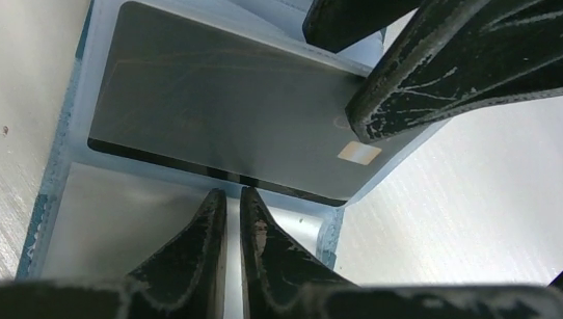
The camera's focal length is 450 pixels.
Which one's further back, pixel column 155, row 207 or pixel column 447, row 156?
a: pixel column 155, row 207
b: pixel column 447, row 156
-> b
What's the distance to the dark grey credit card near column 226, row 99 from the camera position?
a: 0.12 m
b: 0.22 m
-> a
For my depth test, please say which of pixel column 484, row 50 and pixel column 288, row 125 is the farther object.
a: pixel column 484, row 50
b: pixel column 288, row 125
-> b
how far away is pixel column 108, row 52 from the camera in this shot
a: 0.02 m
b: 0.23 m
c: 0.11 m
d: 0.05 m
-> c
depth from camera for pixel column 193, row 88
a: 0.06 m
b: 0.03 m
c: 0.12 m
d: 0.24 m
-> c
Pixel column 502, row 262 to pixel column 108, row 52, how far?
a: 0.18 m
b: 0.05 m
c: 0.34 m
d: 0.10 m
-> a
